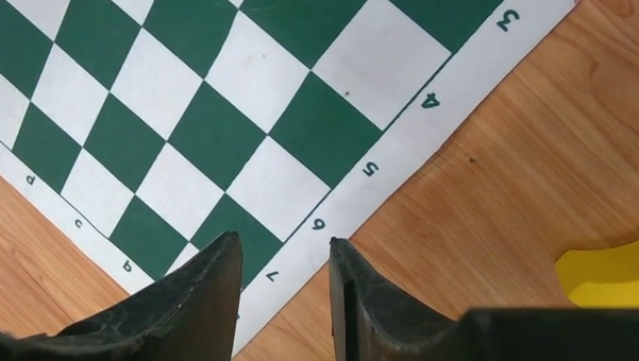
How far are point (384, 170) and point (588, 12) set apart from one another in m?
0.087

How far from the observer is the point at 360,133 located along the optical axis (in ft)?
0.606

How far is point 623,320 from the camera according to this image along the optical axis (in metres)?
0.034

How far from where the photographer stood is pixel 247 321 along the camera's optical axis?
23.5 centimetres

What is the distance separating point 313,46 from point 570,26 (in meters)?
0.089

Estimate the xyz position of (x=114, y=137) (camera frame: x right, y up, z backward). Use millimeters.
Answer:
(-102, 21, -223)

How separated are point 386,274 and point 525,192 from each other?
67 mm

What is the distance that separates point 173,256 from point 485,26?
180mm

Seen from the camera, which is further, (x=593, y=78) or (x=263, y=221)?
(x=263, y=221)

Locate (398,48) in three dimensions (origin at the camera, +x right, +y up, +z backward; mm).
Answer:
(29, 49, -171)

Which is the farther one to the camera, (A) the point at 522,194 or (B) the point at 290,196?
(B) the point at 290,196

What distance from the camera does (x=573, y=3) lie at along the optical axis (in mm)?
151

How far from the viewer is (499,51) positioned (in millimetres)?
162

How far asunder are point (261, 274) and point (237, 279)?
0.086m

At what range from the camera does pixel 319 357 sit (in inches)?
9.05

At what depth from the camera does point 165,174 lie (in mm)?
221

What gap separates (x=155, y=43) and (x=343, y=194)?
10.7 cm

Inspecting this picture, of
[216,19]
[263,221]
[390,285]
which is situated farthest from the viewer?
[263,221]

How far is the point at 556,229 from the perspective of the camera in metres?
0.177

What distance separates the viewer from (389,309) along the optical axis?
8.3cm

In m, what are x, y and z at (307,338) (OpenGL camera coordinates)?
(-0.006, -0.080, -0.228)

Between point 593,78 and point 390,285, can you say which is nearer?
point 390,285

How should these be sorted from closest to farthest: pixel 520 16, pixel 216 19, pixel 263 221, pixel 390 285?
1. pixel 390 285
2. pixel 520 16
3. pixel 216 19
4. pixel 263 221
